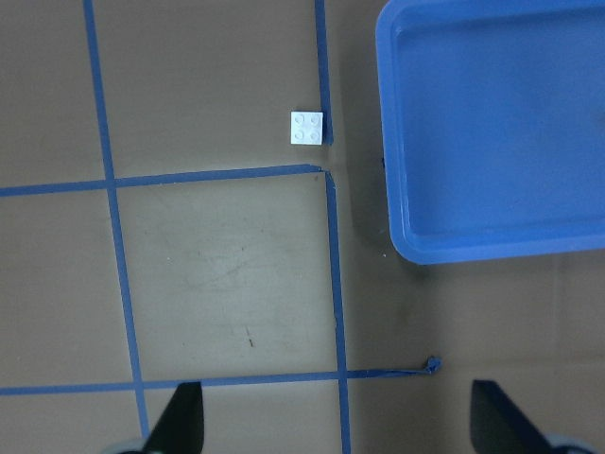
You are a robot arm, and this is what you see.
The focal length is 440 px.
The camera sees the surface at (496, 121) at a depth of 45 centimeters.
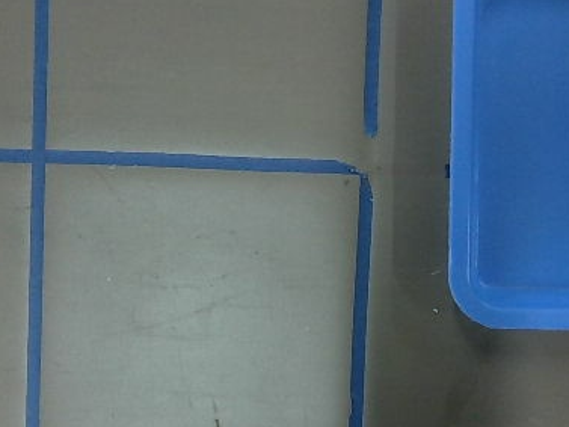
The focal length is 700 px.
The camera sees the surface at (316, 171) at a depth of 51 centimeters.
